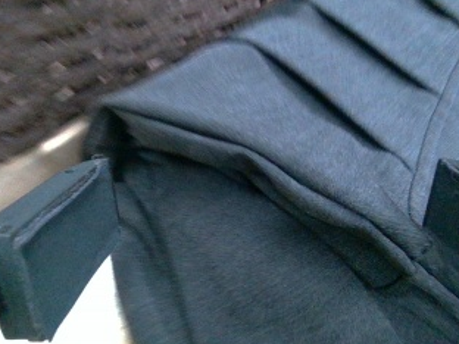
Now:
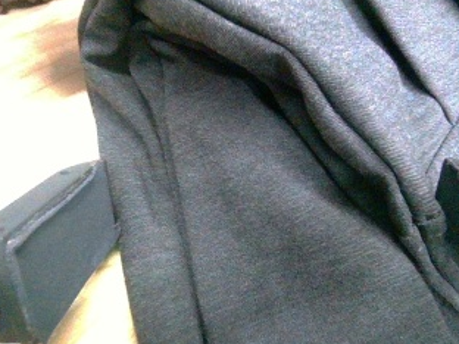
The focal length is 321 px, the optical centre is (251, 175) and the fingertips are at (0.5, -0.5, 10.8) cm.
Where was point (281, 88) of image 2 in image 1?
[251, 174]
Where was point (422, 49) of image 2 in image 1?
[371, 115]
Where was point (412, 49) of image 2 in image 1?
[362, 117]
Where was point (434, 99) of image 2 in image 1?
[392, 153]
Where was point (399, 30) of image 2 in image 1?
[347, 105]
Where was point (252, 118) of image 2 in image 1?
[232, 206]
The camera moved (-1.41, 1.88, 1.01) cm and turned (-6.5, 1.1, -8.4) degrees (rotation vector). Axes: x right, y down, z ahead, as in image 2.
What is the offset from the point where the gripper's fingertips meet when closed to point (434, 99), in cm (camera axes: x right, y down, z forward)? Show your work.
In image 1: (392, 153)
Lens distortion: small
Corrected for the turn = (392, 153) rotated by (6.5, -1.1, 8.4) degrees = (391, 137)
Shift in x = 391 − 434 = -43 px
Pixels from centre = 391 − 251 = 140 px
Depth = (focal length × move right − pixels from centre × move ahead) / shift = (321 × (-1.41) − 140 × 1.01) / (-43) = (-452.61 − 141.4) / (-43) = -594.01 / (-43) = 13.8 cm
Right of the camera = (x − centre x) × depth / focal length = (434 − 251) × 13.8 / 321 = 7.9 cm
Down from the camera = (y − centre y) × depth / focal length = (99 − 175) × 13.8 / 321 = -3.3 cm
From the fingertips = (right, down, depth) − fingertips = (7.9, -3.3, 13.8) − (0.5, -0.5, 10.8) = (7.4, -2.8, 3.0) cm
Is that point where the fingertips would close? no
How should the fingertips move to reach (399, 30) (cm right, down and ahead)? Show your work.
In image 1: (347, 105)
Lens distortion: small
Corrected for the turn = (347, 105) rotated by (6.5, -1.1, 8.4) degrees = (355, 81)
Shift in y = 81 − 30 = 51 px
Pixels from centre = 81 − 175 = -94 px
Depth = (focal length × move down − pixels from centre × move ahead) / shift = (321 × 1.88 − (-94) × 1.01) / 51 = (603.48 − (-94.94)) / 51 = 698.42 / 51 = 13.7 cm
Right of the camera = (x − centre x) × depth / focal length = (399 − 251) × 13.7 / 321 = 6.3 cm
Down from the camera = (y − centre y) × depth / focal length = (30 − 175) × 13.7 / 321 = -6.2 cm
From the fingertips = (right, down, depth) − fingertips = (6.3, -6.2, 13.7) − (0.5, -0.5, 10.8) = (5.8, -5.7, 2.9) cm
Is that point where the fingertips would close? no
